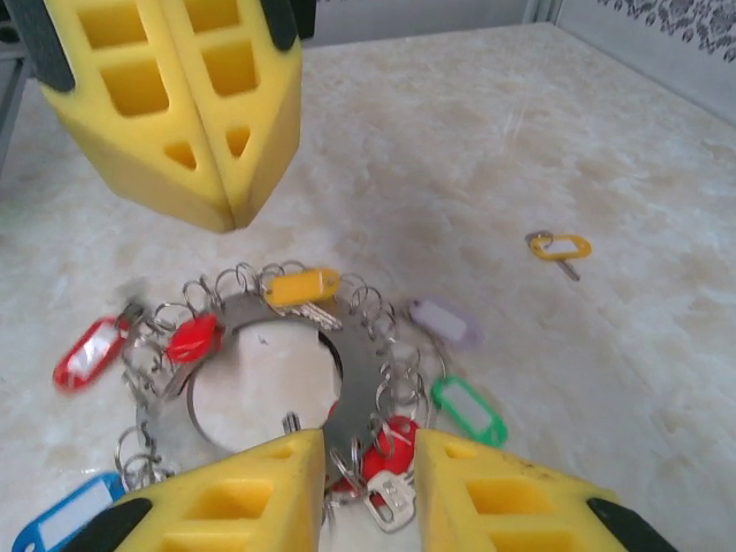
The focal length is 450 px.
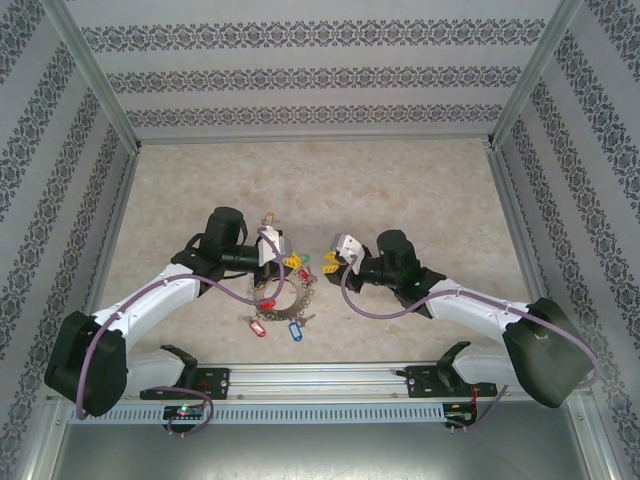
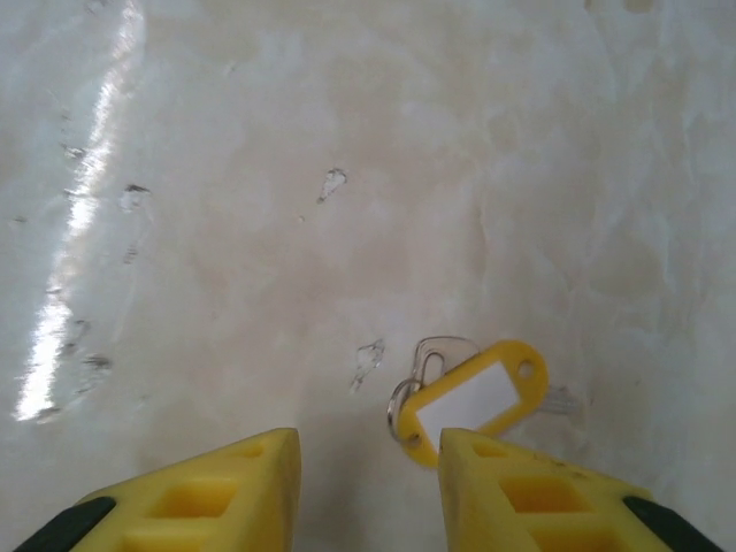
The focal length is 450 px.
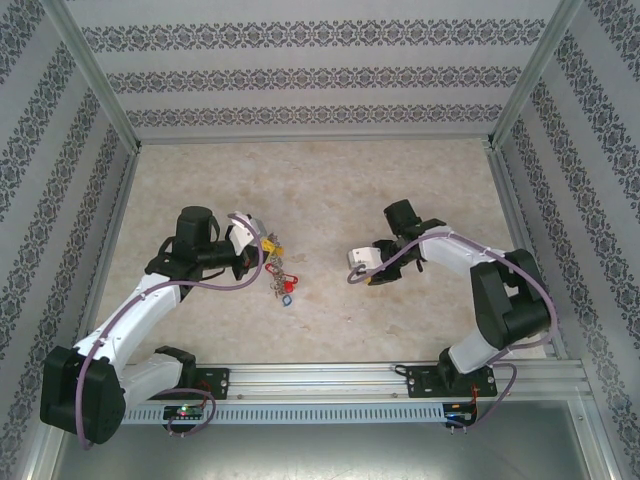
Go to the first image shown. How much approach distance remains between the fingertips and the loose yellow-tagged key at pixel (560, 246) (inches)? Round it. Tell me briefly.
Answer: Approximately 10 inches.
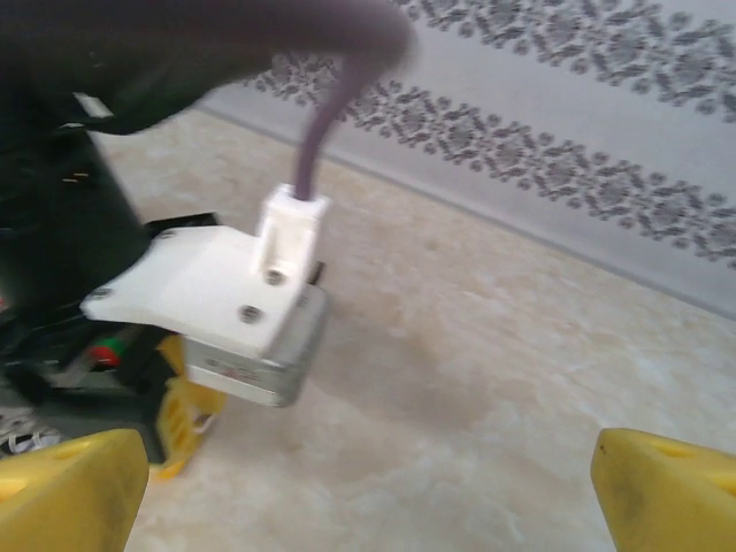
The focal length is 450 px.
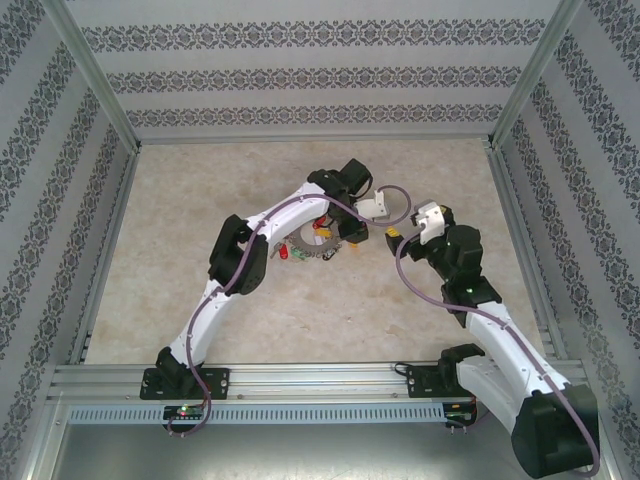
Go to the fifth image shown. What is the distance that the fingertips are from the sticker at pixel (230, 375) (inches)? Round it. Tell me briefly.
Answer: 3 inches.
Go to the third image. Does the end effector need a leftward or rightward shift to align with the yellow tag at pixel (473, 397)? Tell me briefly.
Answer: It's right for the yellow tag at pixel (473, 397).
